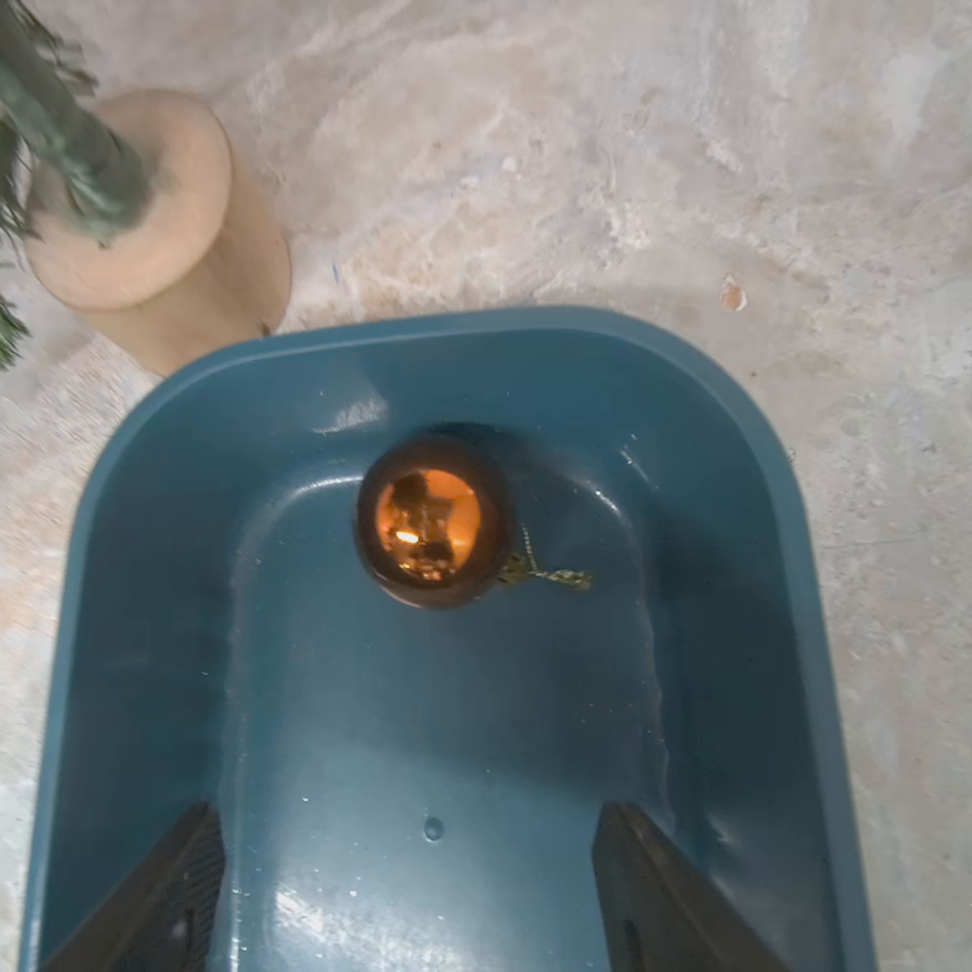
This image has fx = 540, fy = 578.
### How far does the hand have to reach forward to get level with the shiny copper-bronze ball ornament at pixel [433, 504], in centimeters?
8.0

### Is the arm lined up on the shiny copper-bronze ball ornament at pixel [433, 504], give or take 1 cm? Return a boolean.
False

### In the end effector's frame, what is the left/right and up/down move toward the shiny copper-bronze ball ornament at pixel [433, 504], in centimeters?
right by 0.6, up by 2.0

